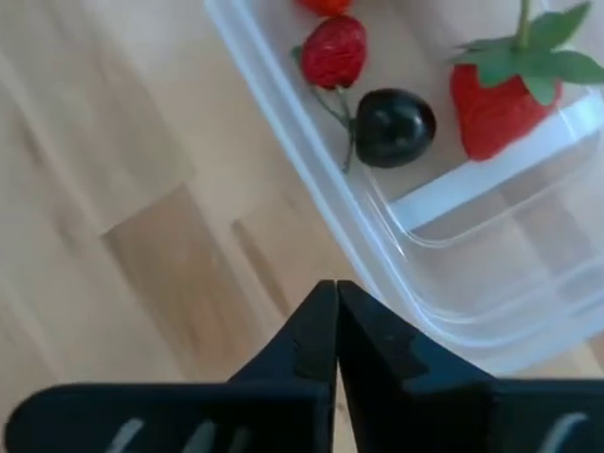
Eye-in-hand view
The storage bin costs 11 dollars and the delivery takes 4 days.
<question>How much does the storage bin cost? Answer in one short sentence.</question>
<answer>The storage bin costs 11 dollars.</answer>
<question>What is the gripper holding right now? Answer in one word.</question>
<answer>Nothing</answer>
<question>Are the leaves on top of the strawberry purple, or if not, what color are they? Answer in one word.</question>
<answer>Green</answer>
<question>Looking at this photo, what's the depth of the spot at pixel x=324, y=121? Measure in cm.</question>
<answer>roughly 14.9 centimetres</answer>
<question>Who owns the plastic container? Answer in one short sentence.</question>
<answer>The photo can't tell me who owns the container.</answer>
